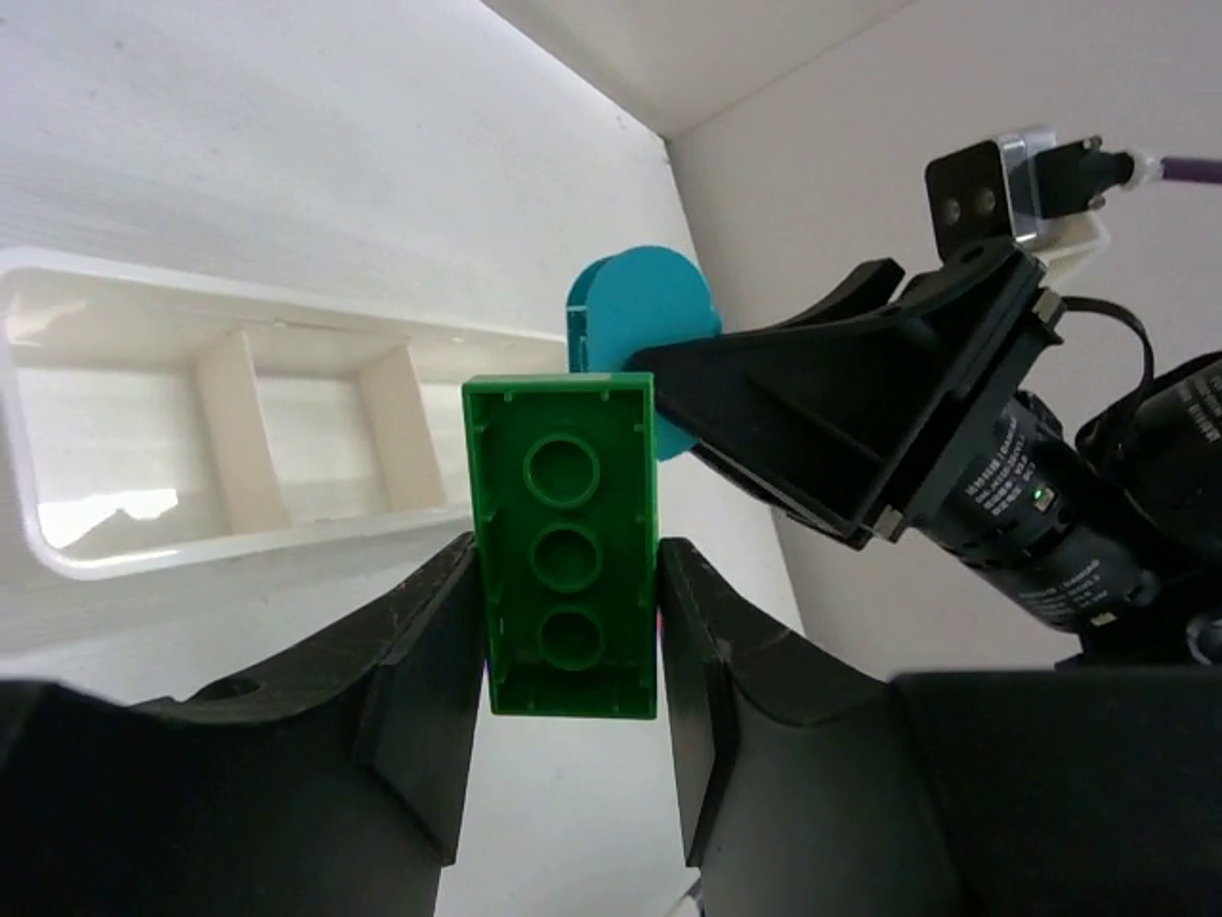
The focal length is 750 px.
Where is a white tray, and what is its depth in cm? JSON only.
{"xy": [197, 419], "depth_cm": 30.1}
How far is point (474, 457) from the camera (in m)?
0.129
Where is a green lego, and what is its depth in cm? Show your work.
Position in the image: (562, 459)
Endpoints: (558, 377), (568, 715)
Size in pixels = sqrt((568 - 558)^2 + (715 - 377)^2) = 338 px
Actual size ≈ 6.1 cm
Depth = focal length * actual size / size in pixels = 750 * 6.1 / 338 = 13.5 cm
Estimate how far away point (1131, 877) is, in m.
0.029
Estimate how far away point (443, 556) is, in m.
0.129
